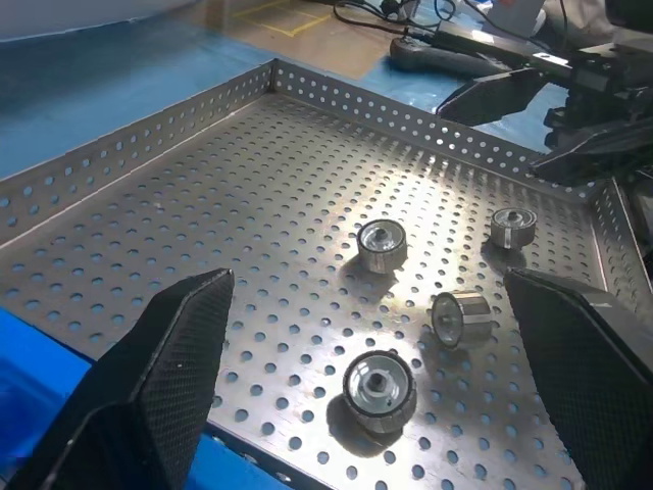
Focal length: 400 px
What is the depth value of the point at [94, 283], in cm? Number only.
23.7
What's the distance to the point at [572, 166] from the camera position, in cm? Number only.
18.6
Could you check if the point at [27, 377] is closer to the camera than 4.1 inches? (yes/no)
No.
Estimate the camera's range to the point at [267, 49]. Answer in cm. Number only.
60.6
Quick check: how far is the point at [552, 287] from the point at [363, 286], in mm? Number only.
193
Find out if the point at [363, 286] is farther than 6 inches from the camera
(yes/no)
Yes.
